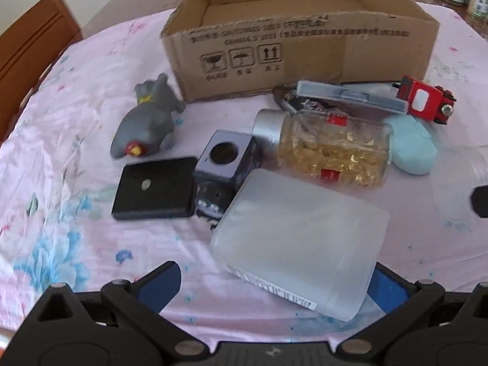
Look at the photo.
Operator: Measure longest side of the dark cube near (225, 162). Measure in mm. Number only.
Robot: 52
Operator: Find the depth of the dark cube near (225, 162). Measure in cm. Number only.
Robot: 15.9
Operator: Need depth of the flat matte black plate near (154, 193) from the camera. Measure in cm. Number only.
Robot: 19.8
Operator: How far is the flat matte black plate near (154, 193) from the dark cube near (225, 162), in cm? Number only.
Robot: 7.4
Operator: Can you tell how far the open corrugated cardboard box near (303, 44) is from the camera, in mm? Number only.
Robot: 215
